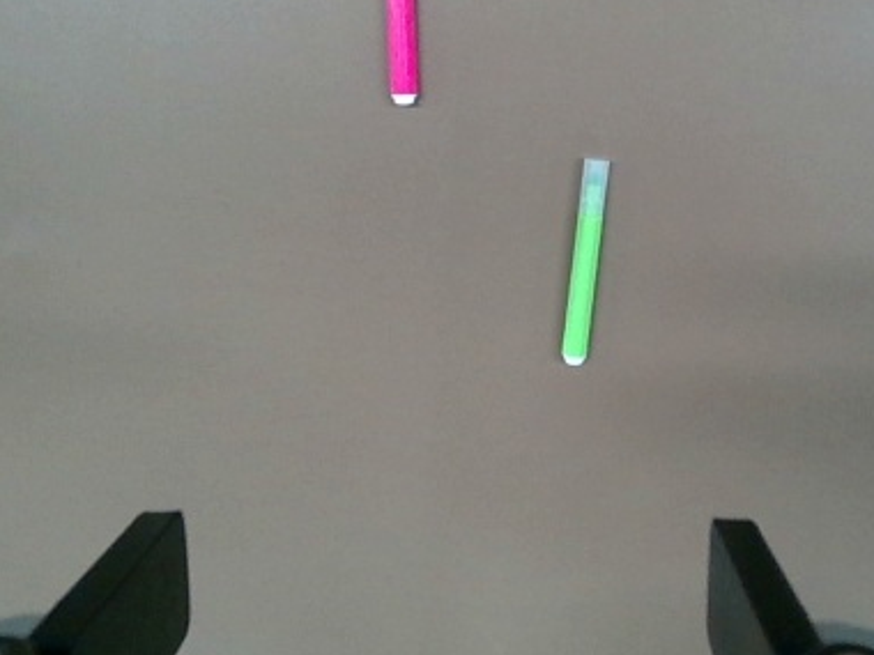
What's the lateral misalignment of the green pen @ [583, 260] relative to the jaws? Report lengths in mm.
56 mm to the right.

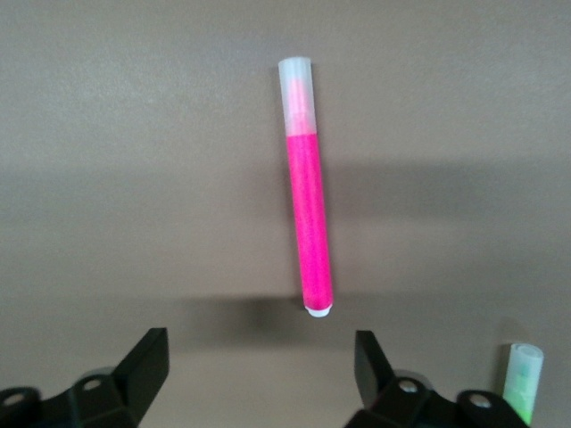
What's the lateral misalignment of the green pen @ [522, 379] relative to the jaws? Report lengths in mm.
146 mm to the right.

